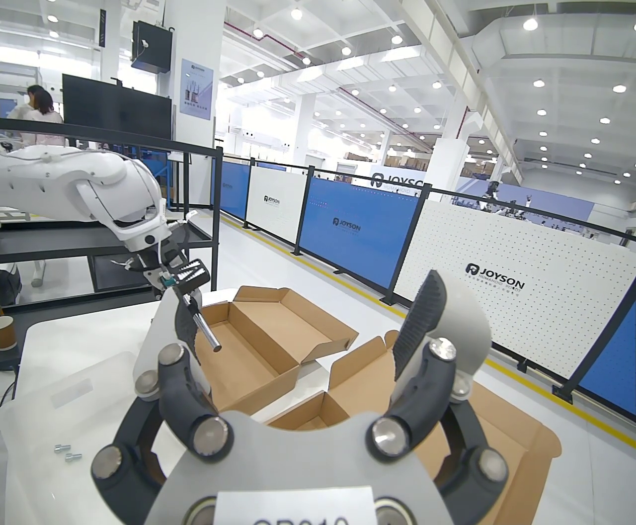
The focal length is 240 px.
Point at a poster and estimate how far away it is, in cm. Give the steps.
Position in the image: (197, 79)
Opposite edges: (195, 116), (197, 64)
Apparent size = √((197 − 195)² + (116 − 64)²) = 52 px
Real size ≈ 54.6 cm
Distance from the camera = focal length × real size ÷ apparent size = 240 × 54.6 ÷ 52 = 252.0 cm
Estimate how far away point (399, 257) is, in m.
1.98
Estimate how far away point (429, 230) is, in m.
1.77
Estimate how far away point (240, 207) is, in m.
3.69
